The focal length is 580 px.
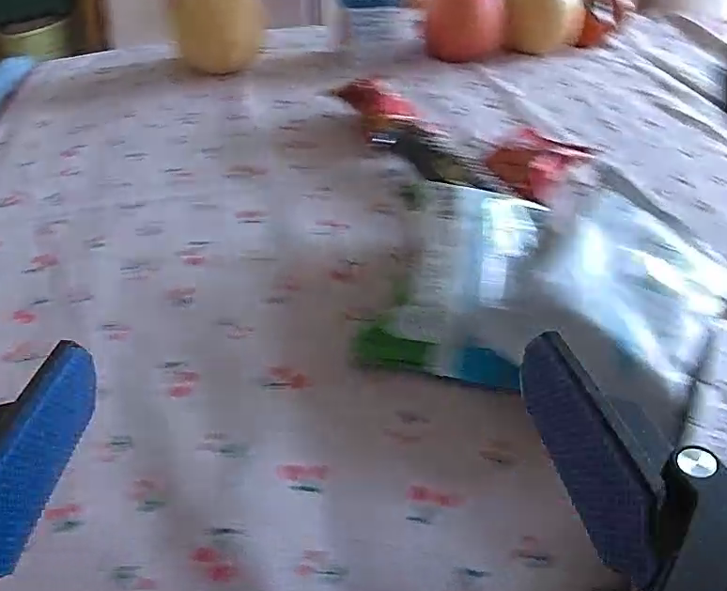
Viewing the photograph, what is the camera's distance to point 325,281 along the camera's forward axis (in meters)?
0.26

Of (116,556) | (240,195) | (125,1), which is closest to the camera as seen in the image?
(116,556)

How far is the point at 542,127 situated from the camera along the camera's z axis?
0.38 meters

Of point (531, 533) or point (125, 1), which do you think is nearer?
point (531, 533)

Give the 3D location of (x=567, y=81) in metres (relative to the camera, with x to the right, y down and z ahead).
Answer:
(0.177, -0.174, 0.443)

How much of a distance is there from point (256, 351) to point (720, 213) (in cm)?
28.2

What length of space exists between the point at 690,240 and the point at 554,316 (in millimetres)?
145

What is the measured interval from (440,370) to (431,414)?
0.02 metres

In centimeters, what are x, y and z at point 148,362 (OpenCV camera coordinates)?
(-8.6, 3.0, 22.4)

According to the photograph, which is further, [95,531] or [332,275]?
[332,275]

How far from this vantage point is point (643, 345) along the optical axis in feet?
0.65

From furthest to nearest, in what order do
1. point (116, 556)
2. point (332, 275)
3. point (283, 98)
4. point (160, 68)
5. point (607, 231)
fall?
point (160, 68) → point (283, 98) → point (332, 275) → point (607, 231) → point (116, 556)

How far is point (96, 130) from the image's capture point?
369mm

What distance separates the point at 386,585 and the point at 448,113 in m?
0.32

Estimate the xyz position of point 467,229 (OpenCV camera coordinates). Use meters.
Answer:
(0.044, -0.027, 0.240)

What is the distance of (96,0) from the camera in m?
1.21

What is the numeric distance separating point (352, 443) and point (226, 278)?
10.5cm

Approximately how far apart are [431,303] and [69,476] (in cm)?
14.9

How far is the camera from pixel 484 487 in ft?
0.62

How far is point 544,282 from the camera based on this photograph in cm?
21.2

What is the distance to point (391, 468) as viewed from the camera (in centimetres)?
19.5

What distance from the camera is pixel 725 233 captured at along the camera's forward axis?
291mm

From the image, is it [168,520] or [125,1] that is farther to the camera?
[125,1]
